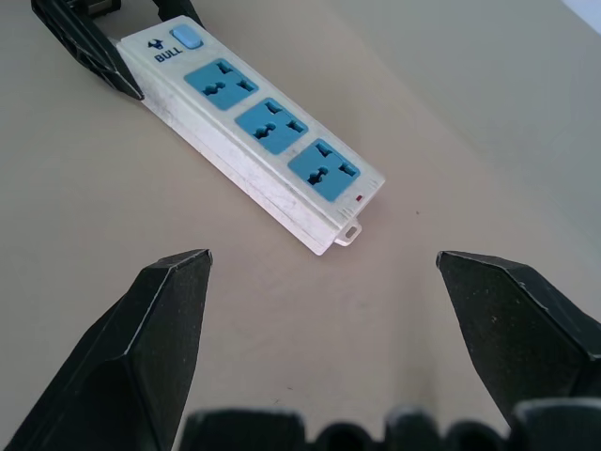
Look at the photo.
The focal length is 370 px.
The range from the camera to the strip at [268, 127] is 22 cm.
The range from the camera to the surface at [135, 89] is 22 cm.
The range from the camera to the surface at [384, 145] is 30 cm.
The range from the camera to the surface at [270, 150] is 21 cm.
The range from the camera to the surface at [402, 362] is 21 cm.
